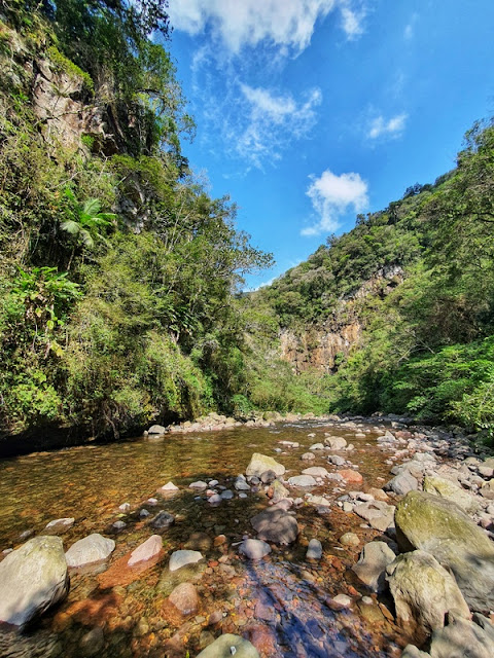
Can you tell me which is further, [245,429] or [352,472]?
[245,429]

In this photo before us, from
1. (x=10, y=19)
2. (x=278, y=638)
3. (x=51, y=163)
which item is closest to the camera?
(x=278, y=638)

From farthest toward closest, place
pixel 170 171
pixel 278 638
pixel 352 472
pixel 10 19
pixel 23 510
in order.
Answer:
1. pixel 170 171
2. pixel 10 19
3. pixel 352 472
4. pixel 23 510
5. pixel 278 638

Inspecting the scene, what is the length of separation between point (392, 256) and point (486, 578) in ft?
176

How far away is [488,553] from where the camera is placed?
252cm

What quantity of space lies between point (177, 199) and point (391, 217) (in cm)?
6024

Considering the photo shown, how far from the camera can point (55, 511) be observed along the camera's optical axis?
384 centimetres

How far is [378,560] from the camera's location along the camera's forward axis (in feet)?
8.98

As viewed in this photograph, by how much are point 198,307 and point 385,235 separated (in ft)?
172

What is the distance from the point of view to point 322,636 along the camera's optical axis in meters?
2.03

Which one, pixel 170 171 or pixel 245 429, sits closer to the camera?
pixel 245 429

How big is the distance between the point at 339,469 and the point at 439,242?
10843 mm

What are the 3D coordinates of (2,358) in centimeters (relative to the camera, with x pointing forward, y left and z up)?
(562, 508, -61)

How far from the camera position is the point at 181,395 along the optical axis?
11.5 m

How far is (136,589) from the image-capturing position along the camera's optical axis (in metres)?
2.44

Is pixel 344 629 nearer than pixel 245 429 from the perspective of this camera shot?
Yes

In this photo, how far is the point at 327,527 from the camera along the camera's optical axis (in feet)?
11.6

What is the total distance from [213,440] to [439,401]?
358 inches

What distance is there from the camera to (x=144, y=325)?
938 centimetres

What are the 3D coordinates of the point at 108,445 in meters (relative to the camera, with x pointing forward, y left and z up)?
(7.81, 3.99, -3.37)

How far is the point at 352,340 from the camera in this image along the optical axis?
4906cm

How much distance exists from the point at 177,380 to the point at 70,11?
1791cm

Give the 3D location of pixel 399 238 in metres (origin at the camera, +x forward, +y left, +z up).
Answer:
(50.06, -28.25, 16.84)
